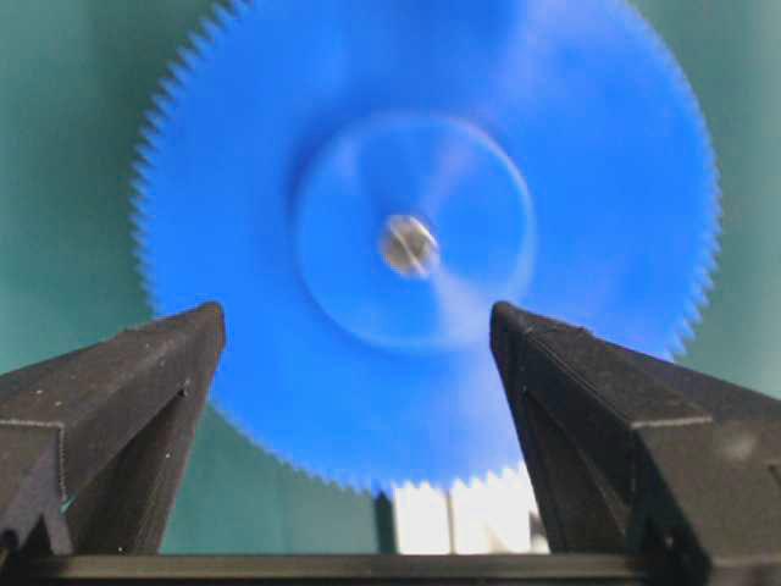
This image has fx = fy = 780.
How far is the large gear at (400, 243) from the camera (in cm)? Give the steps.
Real size ≈ 15.0 cm
Edge pixels: (139, 243), (715, 243)
Apparent size = 715 - 139 = 576 px
Distance from the camera = focal length · real size / apparent size = 780 · 15.0 / 576 = 20.3 cm
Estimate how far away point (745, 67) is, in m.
0.24
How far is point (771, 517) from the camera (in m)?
0.08
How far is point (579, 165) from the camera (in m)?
0.19
